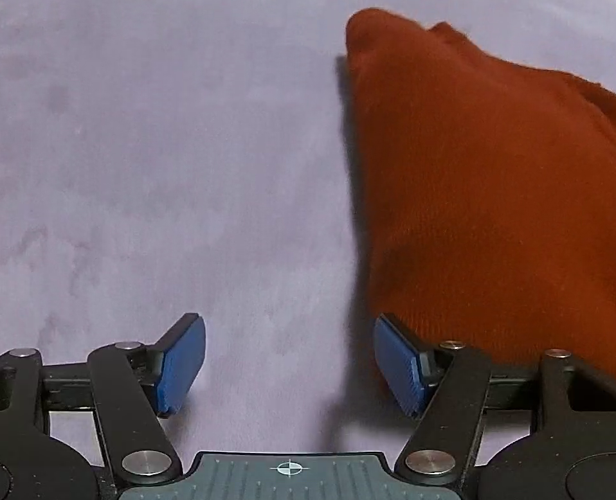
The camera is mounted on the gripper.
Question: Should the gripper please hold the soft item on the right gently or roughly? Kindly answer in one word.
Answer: Gently

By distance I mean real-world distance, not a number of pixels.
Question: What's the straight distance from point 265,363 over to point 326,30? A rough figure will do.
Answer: About 276 mm.

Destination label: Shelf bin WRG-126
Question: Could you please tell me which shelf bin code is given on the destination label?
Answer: The shelf bin code given is WRG-126.

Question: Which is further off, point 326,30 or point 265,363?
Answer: Point 326,30.

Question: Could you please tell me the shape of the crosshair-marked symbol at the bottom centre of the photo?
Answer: An oval with crossed lines

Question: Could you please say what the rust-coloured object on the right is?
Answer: It appears to be a folded piece of soft fabric, possibly a knitted garment.

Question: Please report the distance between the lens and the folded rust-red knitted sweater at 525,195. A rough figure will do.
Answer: About 199 mm.

